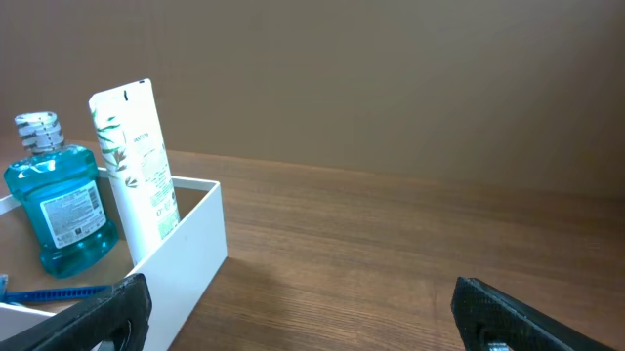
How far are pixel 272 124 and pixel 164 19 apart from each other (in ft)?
0.88

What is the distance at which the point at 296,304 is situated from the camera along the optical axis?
1.065 ft

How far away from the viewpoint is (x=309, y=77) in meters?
0.57

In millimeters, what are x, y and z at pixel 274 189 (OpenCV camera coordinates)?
(-59, 26, 545)

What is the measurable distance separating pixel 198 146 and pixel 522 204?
62.4 centimetres

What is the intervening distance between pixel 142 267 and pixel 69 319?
0.594ft

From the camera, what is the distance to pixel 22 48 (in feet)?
2.13

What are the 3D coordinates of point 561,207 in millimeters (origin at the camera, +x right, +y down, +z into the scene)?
(422, 54, 525)

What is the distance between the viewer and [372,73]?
1.777 ft

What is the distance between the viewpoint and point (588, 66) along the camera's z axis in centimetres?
47.7

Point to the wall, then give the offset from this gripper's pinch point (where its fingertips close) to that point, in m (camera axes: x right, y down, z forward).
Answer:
(186,258), offset (-0.111, 0.041, 0.190)

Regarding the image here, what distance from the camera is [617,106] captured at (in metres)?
0.49

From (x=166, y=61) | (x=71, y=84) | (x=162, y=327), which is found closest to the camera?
(x=162, y=327)

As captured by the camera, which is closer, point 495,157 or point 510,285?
point 510,285

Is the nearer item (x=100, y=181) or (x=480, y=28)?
(x=100, y=181)

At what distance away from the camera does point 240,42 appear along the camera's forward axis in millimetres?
560

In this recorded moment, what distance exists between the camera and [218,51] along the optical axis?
0.57 metres

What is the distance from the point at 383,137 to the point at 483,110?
173 millimetres
